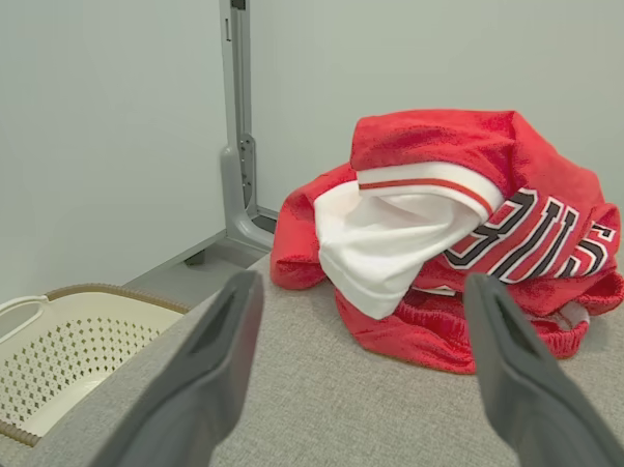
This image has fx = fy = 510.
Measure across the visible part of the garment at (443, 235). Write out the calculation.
True size ≈ 16.8 cm
Endpoints: (350, 161), (578, 342)
Size in pixels = √((578 - 350)² + (342 - 161)²) = 291 px
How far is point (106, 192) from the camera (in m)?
0.74
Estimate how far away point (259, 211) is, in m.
1.11
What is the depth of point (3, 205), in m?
0.61
